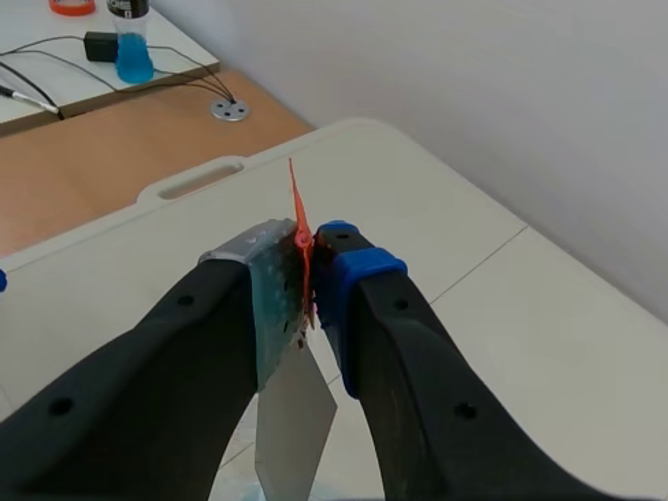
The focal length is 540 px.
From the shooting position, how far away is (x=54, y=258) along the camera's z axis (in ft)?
1.609

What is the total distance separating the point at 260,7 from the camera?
994 mm

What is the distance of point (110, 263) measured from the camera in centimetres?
49.8

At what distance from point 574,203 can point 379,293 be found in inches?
27.36

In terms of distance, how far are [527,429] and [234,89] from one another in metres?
0.883

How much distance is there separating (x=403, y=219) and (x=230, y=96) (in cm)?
61.9

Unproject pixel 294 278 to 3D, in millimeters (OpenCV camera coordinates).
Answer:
(-9, 7, 130)

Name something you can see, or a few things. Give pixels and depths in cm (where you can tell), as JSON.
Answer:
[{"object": "plate", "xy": [294, 438]}, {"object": "bottle", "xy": [127, 25], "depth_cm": 97.3}, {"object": "orange handle", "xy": [300, 233], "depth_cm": 12.9}]

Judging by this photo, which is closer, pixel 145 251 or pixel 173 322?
pixel 173 322

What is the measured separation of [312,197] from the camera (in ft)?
1.956

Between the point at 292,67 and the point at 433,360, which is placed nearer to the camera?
the point at 433,360

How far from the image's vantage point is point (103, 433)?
0.066 m

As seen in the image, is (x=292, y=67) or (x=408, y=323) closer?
(x=408, y=323)

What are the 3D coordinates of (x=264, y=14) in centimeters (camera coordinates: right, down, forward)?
(-13.0, -44.3, 99.3)

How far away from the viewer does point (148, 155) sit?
0.926 meters

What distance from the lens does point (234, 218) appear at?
1.836 ft

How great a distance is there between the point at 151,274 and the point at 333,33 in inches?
22.60

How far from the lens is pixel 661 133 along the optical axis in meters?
0.587
